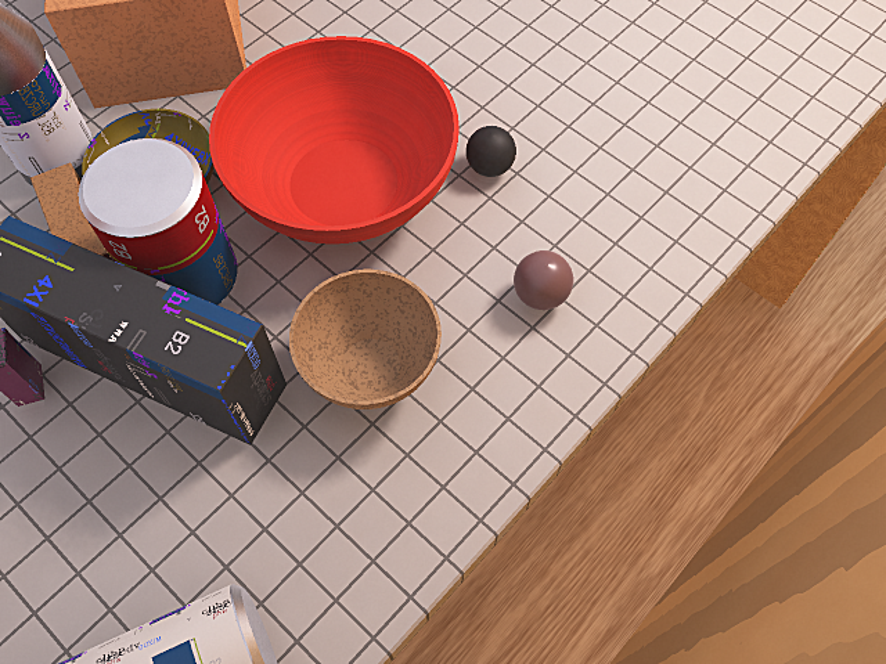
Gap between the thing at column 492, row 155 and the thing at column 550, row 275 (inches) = 3 inches
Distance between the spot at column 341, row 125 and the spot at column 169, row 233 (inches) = 8 inches
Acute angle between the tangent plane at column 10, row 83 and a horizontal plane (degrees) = 90°
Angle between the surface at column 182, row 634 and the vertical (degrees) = 66°
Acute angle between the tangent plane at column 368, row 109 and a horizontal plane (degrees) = 44°
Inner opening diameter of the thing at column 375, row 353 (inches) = 4 inches
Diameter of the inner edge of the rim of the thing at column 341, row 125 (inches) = 7 inches
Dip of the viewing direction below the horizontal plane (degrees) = 63°
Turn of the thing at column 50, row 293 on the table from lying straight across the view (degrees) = 25°
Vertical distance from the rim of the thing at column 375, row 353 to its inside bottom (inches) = 2 inches
